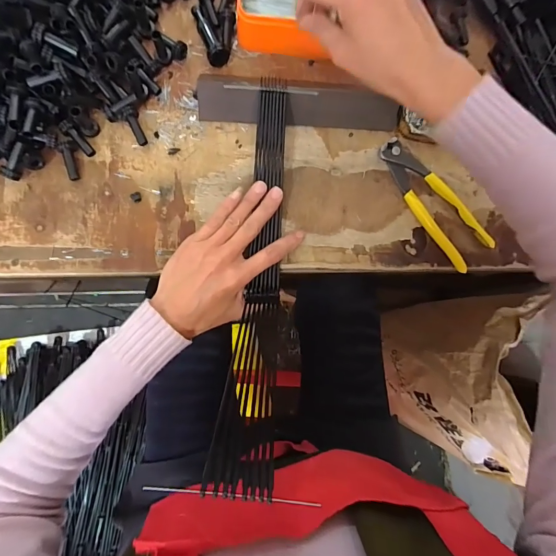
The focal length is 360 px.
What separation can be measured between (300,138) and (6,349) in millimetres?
1034

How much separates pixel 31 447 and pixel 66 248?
0.19 m

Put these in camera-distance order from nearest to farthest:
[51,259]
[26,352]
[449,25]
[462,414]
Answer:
[51,259] < [449,25] < [462,414] < [26,352]

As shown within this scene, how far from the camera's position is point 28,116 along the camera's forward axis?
1.128 feet

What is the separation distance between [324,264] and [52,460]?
1.044 ft

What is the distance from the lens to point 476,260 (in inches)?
16.49

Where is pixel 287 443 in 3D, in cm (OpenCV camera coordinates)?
(1.2, 21.1, 46.5)

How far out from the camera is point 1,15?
1.105 feet

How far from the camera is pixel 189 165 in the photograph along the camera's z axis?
0.39 meters

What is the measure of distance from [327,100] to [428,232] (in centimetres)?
18.4

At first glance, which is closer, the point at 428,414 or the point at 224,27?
the point at 224,27

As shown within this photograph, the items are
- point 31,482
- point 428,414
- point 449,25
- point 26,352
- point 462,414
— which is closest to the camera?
point 31,482

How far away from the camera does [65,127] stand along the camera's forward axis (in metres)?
0.37

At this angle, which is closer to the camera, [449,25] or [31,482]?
[31,482]

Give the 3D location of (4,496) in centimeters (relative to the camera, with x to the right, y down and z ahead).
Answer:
(-23.4, 18.7, 31.3)

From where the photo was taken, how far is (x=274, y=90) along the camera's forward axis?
1.245ft

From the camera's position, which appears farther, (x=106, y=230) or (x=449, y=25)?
(x=449, y=25)

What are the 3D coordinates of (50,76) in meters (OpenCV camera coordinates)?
(-0.215, -0.191, 0.344)

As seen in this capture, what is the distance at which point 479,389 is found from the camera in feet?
1.90

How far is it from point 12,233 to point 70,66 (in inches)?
6.85

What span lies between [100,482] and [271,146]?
3.113 feet

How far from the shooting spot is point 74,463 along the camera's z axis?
0.34 meters

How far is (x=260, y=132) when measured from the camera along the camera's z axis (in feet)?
1.25
